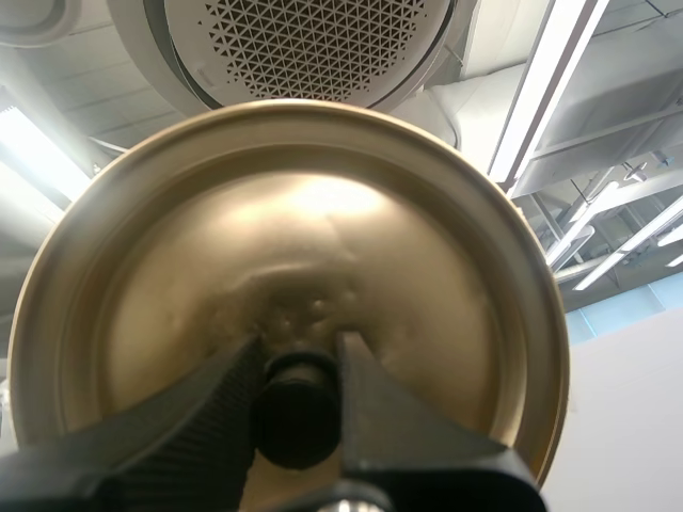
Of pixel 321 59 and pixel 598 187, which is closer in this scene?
pixel 321 59

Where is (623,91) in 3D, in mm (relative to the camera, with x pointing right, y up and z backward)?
(1471, 879, -2200)

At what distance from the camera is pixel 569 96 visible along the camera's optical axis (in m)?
2.143

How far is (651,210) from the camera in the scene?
15.856ft

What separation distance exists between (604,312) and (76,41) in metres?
6.282

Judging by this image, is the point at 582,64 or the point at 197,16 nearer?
the point at 197,16

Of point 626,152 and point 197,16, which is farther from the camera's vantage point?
point 626,152

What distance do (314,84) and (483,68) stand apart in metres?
1.160

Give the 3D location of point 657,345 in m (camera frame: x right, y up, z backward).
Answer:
(0.416, -0.122, -0.553)

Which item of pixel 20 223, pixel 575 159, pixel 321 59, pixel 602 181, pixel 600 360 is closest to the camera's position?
pixel 600 360

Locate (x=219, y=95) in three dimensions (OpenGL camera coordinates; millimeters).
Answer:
(-346, 426, -1102)

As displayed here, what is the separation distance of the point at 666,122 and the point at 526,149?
4.221 ft

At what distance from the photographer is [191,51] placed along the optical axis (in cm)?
98.0

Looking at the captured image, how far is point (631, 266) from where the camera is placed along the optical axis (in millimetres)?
5774

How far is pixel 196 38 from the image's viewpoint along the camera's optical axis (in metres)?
0.956

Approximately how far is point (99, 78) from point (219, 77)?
114.9 cm

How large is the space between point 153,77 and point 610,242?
596.4 centimetres

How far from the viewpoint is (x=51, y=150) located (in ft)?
4.135

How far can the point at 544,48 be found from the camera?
152.1cm

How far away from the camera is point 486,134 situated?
217.9 cm

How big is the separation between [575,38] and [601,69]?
35.97 inches

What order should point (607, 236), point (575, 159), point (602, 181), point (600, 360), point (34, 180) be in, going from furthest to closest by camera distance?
1. point (607, 236)
2. point (602, 181)
3. point (575, 159)
4. point (34, 180)
5. point (600, 360)

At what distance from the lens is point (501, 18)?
5.573ft
